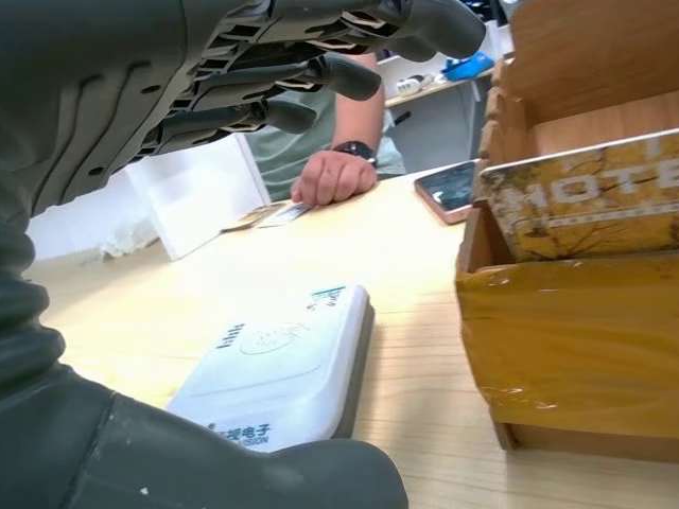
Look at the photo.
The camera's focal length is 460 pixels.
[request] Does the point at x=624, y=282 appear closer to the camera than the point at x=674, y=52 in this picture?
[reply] Yes
